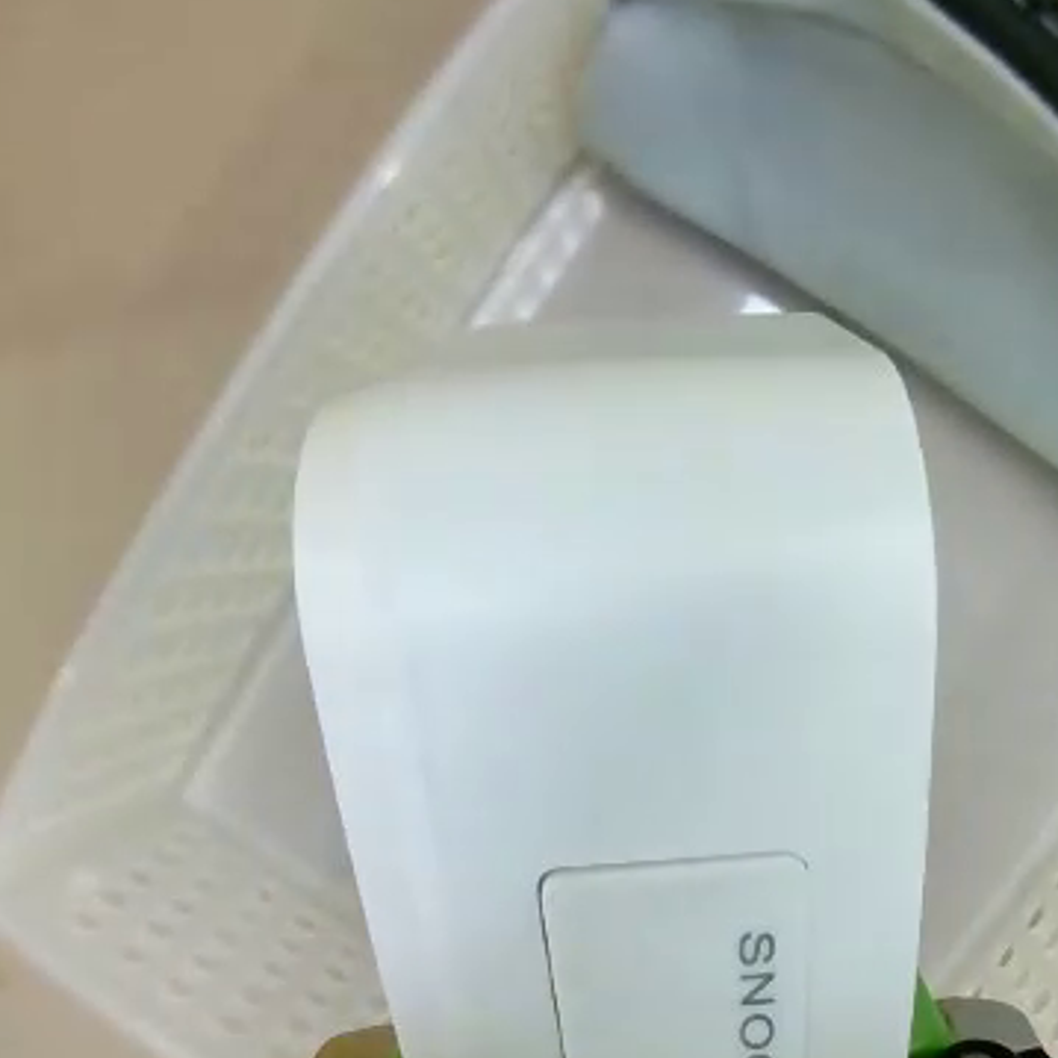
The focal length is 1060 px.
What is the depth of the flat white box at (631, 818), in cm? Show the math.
Real span ≈ 4.5 cm
Edge pixels: (345, 830), (925, 806)
Span in the image = √((925 − 345)² + (830 − 806)²) = 580 px
Distance = focal length × real span / span in the image = 1060 × 4.5 / 580 = 8.2 cm
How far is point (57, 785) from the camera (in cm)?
18.1
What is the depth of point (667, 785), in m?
0.078
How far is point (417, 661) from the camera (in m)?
0.073
